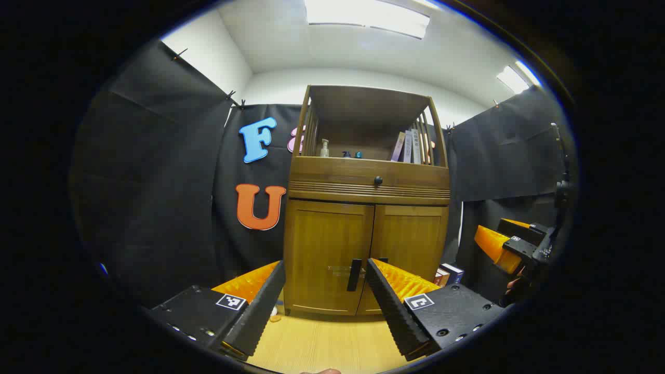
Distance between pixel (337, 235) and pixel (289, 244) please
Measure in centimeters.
14.5 centimeters
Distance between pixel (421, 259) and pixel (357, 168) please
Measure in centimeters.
39.4 centimeters
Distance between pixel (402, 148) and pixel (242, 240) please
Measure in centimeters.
96.9 centimeters
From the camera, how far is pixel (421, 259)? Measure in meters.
0.433 meters
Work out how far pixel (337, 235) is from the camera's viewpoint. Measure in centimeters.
45.6 centimeters
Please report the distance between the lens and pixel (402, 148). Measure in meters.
0.685 meters
